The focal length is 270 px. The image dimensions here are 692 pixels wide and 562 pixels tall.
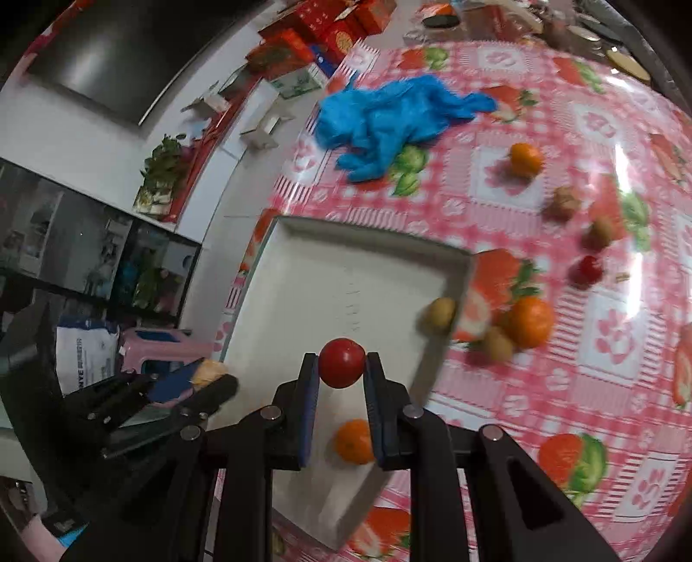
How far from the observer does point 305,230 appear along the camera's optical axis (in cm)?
27.9

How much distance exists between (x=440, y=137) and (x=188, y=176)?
1458 millimetres

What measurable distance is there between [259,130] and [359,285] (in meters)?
1.43

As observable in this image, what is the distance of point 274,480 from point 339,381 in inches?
8.70

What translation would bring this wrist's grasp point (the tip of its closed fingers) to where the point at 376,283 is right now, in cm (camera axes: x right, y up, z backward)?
(3.2, 4.7, -10.6)

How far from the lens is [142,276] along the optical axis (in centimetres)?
112.4

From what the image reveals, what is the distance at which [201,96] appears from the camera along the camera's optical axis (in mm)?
1181

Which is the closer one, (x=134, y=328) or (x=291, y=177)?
(x=291, y=177)

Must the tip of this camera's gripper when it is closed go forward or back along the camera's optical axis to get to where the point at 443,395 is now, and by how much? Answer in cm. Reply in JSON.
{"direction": "forward", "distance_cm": 6.0}

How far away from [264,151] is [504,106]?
149.3 centimetres

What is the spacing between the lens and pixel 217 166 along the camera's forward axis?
4.173 feet

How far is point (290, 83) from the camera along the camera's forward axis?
1315 millimetres

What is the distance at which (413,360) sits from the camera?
8.08 inches

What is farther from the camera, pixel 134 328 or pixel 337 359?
pixel 134 328

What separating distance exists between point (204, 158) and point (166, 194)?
12.16 inches

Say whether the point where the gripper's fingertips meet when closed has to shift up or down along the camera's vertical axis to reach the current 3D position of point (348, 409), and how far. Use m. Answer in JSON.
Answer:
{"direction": "down", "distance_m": 0.064}

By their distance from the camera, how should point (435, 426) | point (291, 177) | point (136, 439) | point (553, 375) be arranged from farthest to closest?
point (291, 177) → point (553, 375) → point (136, 439) → point (435, 426)

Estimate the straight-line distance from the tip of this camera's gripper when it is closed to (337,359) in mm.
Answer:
18

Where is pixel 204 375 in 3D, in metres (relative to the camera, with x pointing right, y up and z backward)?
(-0.103, -0.061, -0.178)

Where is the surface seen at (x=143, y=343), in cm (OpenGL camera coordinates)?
(-84.5, -20.8, -90.8)

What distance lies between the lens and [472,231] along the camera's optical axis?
0.677ft

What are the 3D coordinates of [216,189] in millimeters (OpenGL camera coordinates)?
(-706, 609, -1323)

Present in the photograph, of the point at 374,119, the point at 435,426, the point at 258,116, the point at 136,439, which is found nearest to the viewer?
the point at 435,426

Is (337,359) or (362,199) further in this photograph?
(362,199)

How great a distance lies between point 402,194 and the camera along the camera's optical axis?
0.25 meters

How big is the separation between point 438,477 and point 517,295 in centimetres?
18.0

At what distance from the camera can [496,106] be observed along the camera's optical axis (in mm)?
210
